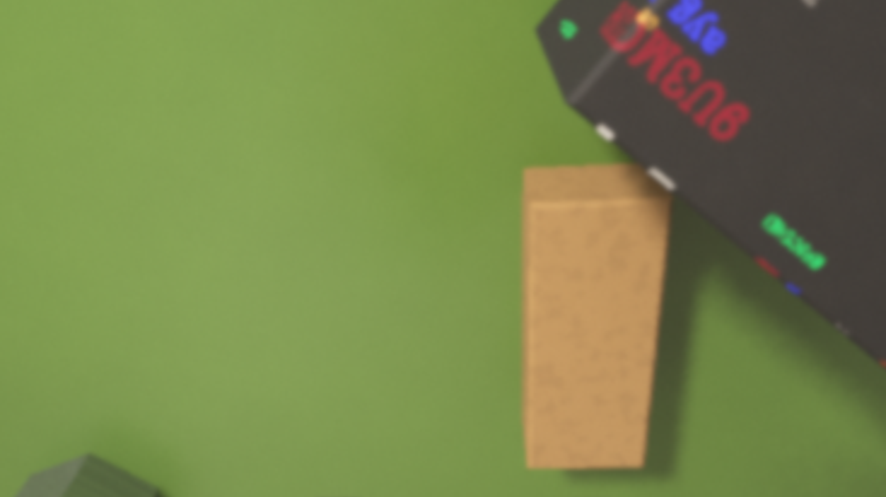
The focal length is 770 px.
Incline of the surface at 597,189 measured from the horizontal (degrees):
89
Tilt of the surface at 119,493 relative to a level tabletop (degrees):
90
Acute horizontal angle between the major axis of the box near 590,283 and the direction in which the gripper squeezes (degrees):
85
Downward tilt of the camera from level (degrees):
65
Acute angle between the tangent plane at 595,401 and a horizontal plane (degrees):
0
